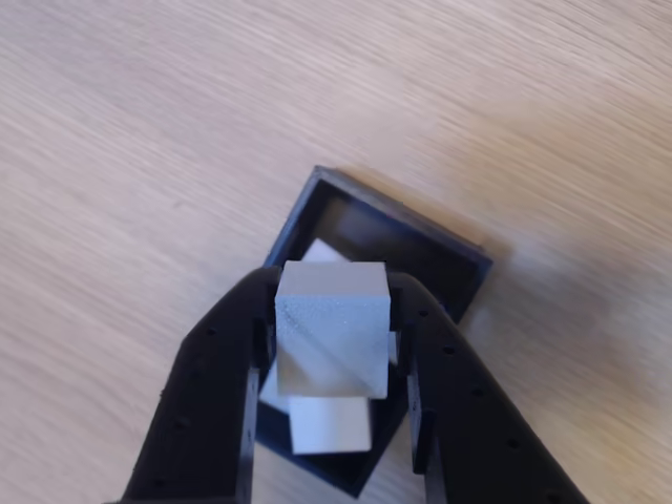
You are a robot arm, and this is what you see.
(1) What depth would a depth sensor at the camera report for pixel [658, 477]? (Unit: m)
Solution: 0.172 meters.
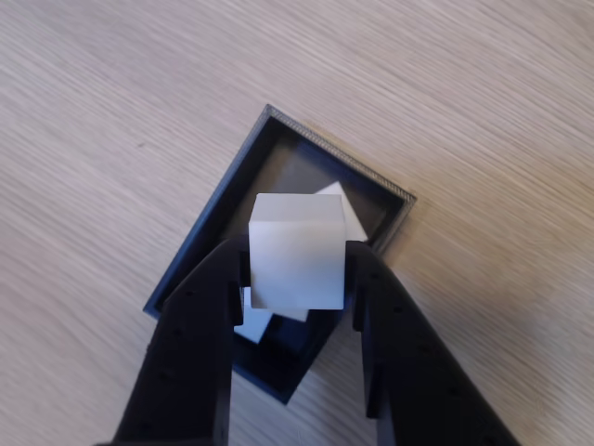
(2) What depth would a depth sensor at the camera report for pixel [591, 141]? (Unit: m)
Solution: 0.161 meters.
